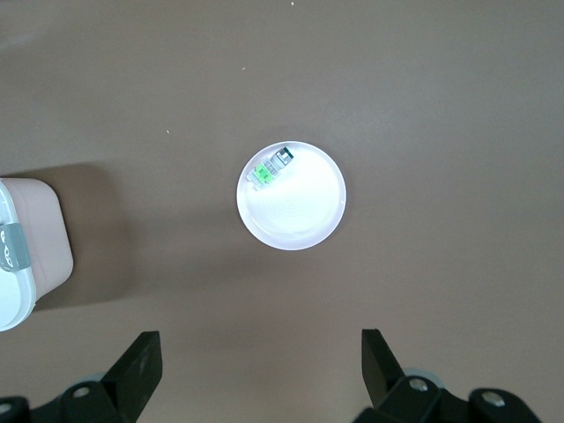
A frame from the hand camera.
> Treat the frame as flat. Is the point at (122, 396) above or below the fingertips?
Below
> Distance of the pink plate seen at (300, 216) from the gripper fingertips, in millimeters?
Roughly 436 mm
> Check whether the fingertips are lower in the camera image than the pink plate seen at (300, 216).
Yes
